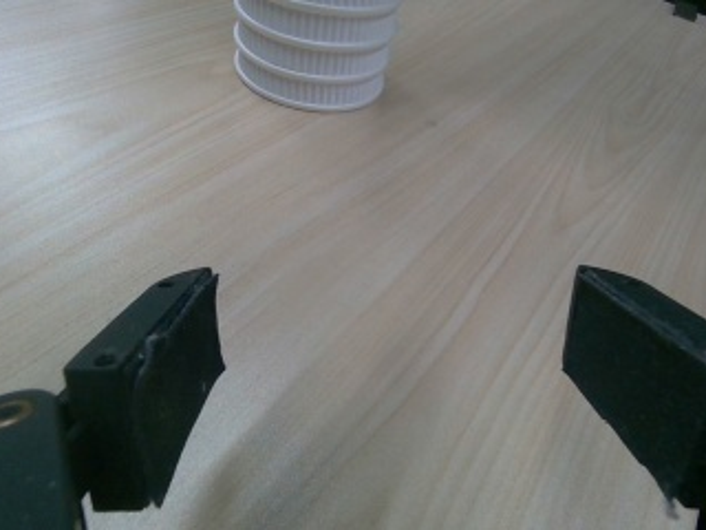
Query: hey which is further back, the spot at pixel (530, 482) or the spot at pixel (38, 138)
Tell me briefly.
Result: Farther: the spot at pixel (38, 138)
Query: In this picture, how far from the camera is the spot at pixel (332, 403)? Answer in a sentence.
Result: It's roughly 132 mm from the lens.
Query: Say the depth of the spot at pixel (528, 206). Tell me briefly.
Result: About 209 mm.
